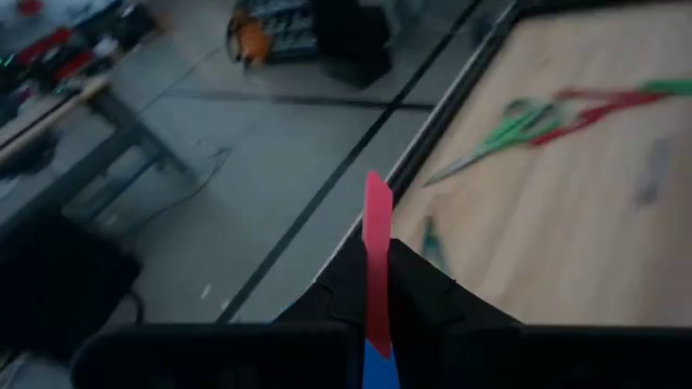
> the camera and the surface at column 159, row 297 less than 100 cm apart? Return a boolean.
false
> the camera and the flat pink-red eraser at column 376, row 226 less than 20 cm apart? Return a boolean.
true
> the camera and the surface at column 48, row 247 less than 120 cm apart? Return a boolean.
false
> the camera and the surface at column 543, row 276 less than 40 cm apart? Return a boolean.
true
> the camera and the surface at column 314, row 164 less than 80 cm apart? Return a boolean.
false
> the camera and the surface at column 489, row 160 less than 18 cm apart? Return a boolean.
false
